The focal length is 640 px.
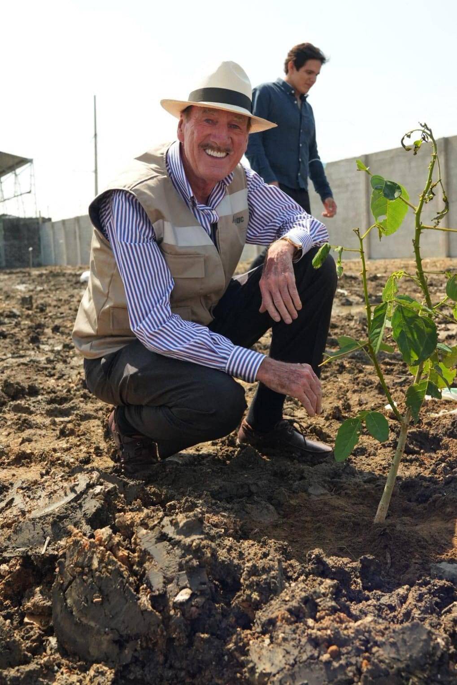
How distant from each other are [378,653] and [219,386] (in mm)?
1188

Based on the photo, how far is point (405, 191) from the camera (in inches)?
73.8

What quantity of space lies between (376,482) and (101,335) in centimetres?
130

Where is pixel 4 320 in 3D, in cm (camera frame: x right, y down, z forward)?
(-234, -23, 668)

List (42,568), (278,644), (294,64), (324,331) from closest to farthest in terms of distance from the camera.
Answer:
1. (278,644)
2. (42,568)
3. (324,331)
4. (294,64)

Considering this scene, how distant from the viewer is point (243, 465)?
2793 millimetres

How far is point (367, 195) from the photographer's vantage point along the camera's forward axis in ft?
54.2

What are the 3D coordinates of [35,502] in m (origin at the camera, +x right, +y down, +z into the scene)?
(-0.66, 0.55, 2.20)

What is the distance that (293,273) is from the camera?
9.02ft

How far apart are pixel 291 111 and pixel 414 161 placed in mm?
11182

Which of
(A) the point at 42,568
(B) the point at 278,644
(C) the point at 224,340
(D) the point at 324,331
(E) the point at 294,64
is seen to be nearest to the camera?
(B) the point at 278,644

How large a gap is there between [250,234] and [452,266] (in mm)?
8524

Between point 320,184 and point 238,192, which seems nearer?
point 238,192

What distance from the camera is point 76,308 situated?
763cm

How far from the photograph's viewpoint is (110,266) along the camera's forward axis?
2639 millimetres

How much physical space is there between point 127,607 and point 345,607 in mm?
569

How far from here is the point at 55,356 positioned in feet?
16.8

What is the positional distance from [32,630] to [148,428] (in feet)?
3.33

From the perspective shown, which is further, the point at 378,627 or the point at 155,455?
the point at 155,455

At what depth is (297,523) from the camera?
2.23m

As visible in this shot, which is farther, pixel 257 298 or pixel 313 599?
pixel 257 298

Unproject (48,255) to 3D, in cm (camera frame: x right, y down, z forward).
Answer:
(-915, -443, 3238)

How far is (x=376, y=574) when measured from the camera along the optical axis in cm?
182
